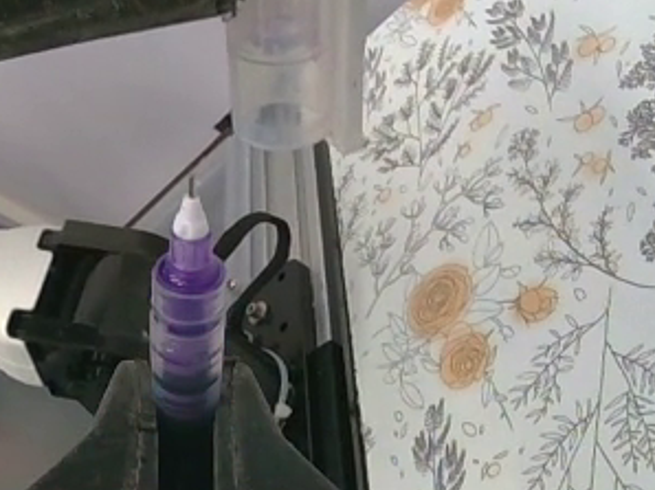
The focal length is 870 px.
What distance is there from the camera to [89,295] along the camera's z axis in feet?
1.247

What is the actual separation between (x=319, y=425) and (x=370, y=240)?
11.1 cm

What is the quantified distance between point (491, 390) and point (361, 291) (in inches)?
4.56

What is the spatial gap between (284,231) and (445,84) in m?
0.125

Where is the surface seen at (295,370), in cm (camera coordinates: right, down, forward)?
(-1.8, 6.7, 46.2)

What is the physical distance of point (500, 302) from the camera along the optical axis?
1.294 feet

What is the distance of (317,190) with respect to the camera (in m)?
0.557

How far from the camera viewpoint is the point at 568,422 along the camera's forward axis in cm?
33.6

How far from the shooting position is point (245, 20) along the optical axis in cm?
8.4

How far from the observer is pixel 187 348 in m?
0.112

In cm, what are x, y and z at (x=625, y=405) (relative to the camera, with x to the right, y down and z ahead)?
(10.5, 5.8, 32.3)

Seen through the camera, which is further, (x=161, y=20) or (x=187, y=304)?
(x=187, y=304)

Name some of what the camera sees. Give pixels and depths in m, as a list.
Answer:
- purple pen [187,330]: 0.110 m

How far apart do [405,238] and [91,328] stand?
178 mm

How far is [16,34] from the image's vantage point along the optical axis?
0.355 ft

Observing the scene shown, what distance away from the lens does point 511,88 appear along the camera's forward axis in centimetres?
46.7

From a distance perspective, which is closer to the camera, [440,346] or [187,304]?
[187,304]
